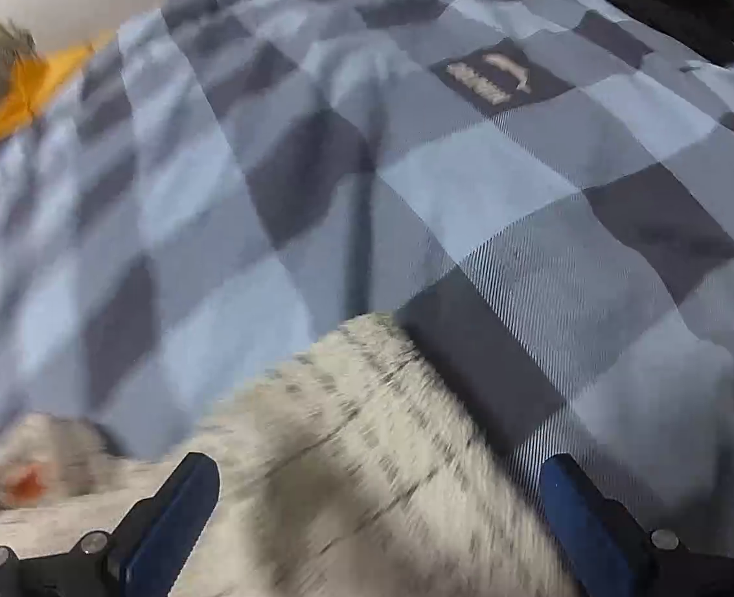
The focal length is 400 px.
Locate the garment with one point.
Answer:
[367, 520]

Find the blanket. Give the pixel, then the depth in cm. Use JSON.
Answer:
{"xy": [508, 216], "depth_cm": 19.4}

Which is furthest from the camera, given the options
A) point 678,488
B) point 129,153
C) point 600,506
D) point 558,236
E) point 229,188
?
point 129,153

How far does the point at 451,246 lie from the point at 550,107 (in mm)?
138

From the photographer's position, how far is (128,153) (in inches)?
12.21

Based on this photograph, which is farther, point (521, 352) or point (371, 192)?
point (371, 192)

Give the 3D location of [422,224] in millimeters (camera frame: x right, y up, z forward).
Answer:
(28, 38, 201)

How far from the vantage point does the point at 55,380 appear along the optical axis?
0.734 ft

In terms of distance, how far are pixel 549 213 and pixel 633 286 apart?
58 millimetres

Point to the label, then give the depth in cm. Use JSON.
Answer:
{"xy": [492, 74], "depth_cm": 25.1}

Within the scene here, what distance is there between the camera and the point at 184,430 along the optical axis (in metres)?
0.182

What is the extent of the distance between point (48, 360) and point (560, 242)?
35.4 centimetres

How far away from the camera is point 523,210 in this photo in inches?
7.64

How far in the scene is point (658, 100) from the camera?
0.692ft

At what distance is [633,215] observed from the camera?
18.2 cm

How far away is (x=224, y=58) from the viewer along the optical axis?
0.345m

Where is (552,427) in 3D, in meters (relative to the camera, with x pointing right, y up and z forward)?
(0.075, -0.051, 0.143)

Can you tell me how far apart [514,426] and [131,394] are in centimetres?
20.7

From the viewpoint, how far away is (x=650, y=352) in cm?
14.4
